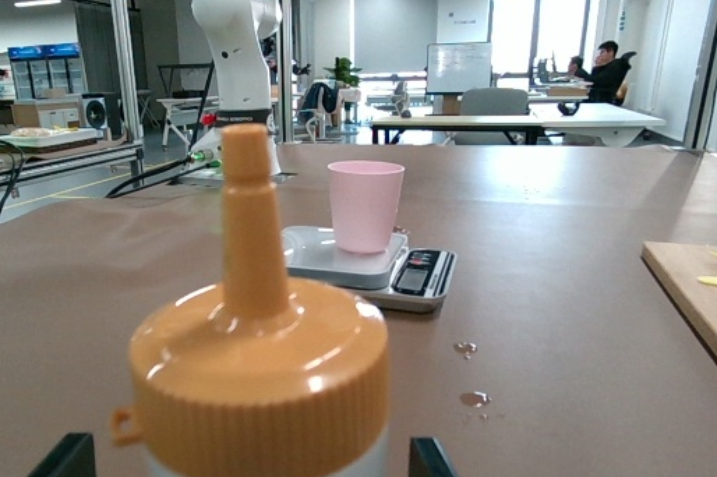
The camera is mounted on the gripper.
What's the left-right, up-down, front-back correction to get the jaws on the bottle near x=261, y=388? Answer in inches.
right 0.2 inches, up 1.8 inches, back 2.9 inches
